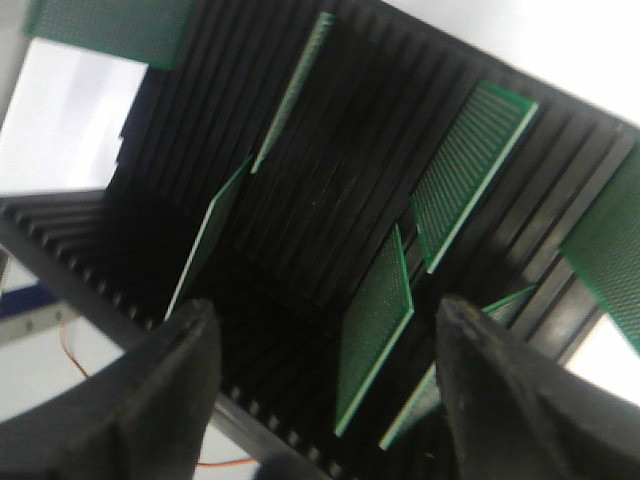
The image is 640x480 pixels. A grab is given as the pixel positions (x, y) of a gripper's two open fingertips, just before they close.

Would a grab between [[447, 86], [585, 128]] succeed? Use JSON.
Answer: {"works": true}

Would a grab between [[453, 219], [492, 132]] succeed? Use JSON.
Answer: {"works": false, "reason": "too_narrow"}

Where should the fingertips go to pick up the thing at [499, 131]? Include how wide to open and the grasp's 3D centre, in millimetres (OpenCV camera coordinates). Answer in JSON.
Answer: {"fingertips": [[431, 154], [515, 201]], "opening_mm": 34, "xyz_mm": [54, -14, 176]}

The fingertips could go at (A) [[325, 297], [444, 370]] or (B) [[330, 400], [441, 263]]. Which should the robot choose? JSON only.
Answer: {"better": "A", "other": "blocked"}

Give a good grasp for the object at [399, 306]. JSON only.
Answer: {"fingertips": [[321, 305], [437, 380]]}

